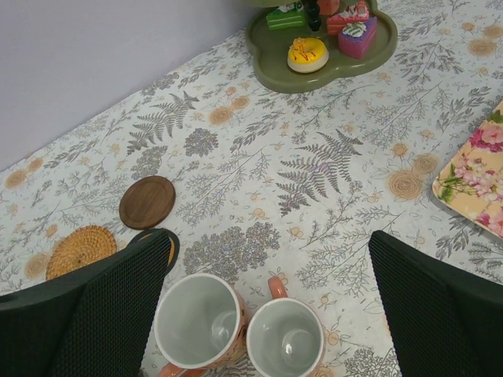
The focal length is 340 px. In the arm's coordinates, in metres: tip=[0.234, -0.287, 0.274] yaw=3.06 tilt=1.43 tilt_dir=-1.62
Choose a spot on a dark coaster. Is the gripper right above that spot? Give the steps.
Dark coaster: pixel (148, 199)
Where the gripper would land: (311, 317)
Offset right in the image ≈ -0.242 m
Offset up in the image ≈ 0.191 m
Image right, in the arm's axes = (cos(yaw), sin(yaw)) = (cos(3.06), sin(3.06)) = (-0.997, 0.082)
Image up, in the arm's axes = (-sin(yaw), cos(yaw)) = (-0.082, -0.997)
Move = offset right · image right + offset up · image up = -0.242 · (-0.997, 0.082) + 0.191 · (-0.082, -0.997) = (0.226, -0.210) m
New position = tip + move = (0.234, -0.287) + (0.226, -0.210) = (0.460, -0.497) m
Length of the move = √(0.226² + (-0.210)²) = 0.309 m
Lined up (within 0.02 m)? 0.309 ≥ 0.02, so no
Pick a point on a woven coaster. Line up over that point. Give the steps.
Woven coaster: pixel (89, 245)
Where the gripper would land: (311, 317)
Offset right in the image ≈ -0.321 m
Offset up in the image ≈ 0.125 m
Image right, in the arm's axes = (cos(yaw), sin(yaw)) = (cos(3.06), sin(3.06)) = (-0.997, 0.082)
Image up, in the arm's axes = (-sin(yaw), cos(yaw)) = (-0.082, -0.997)
Move = offset right · image right + offset up · image up = -0.321 · (-0.997, 0.082) + 0.125 · (-0.082, -0.997) = (0.310, -0.151) m
New position = tip + move = (0.234, -0.287) + (0.310, -0.151) = (0.544, -0.438) m
Length of the move = √(0.310² + (-0.151)²) = 0.345 m
Lined up before moving (within 0.02 m)? 0.345 ≥ 0.02, so no
